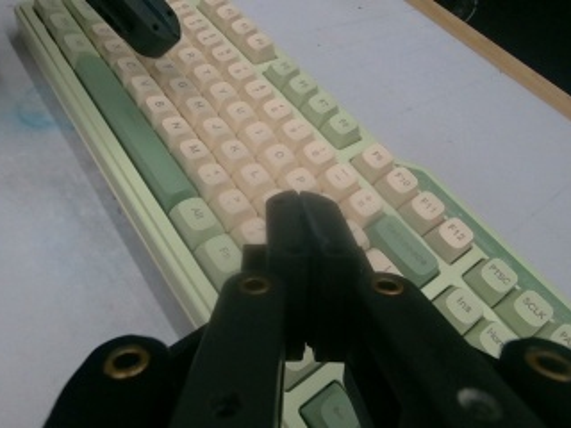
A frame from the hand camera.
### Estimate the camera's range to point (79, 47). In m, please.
Approximately 0.224 metres

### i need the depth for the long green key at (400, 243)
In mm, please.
Approximately 186 millimetres

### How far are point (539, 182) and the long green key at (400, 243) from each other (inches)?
Approximately 7.3 inches

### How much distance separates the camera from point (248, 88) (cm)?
Approximately 23.0 centimetres

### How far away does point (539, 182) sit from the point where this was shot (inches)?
Approximately 11.9 inches

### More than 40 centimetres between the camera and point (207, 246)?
No

